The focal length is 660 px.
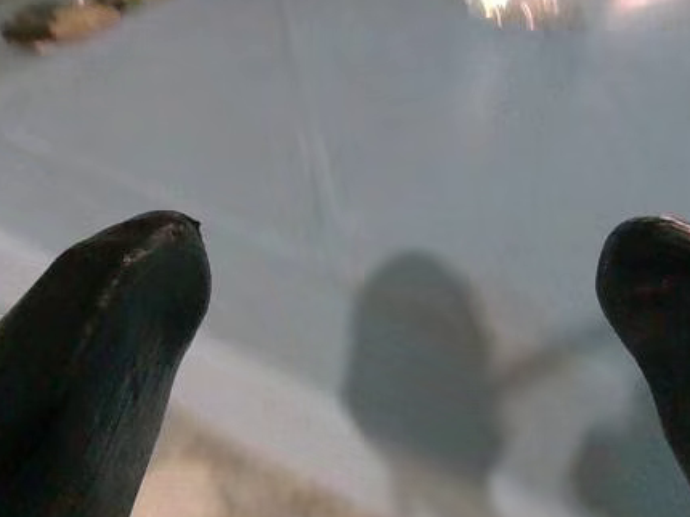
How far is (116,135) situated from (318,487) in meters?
0.145

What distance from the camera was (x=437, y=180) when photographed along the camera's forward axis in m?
0.210

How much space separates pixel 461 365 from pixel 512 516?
0.119 ft

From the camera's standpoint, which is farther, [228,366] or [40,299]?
[228,366]

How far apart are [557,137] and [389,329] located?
0.102m

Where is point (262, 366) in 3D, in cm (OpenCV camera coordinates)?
(-2.1, 2.7, 16.7)

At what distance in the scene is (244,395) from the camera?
0.174 metres

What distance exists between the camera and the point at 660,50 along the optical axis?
26.6 cm

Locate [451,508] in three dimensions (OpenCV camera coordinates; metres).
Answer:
(0.024, 0.056, 0.150)

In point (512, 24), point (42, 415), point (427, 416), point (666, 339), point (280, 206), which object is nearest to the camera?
point (42, 415)

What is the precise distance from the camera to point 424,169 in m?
0.214

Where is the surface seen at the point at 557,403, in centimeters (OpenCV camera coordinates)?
(5.0, 3.4, 15.5)

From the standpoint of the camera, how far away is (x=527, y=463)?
14.6cm

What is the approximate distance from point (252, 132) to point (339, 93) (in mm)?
40

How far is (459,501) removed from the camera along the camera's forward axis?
0.484 feet

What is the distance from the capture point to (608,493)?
139mm

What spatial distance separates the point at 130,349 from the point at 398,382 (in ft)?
0.309

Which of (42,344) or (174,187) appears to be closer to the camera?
(42,344)

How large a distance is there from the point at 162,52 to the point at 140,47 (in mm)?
13

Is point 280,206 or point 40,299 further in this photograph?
point 280,206

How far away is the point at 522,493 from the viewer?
0.141 meters

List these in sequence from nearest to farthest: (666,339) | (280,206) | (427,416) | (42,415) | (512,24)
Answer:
(42,415) < (666,339) < (427,416) < (280,206) < (512,24)

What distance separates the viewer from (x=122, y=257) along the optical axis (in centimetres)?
7.9
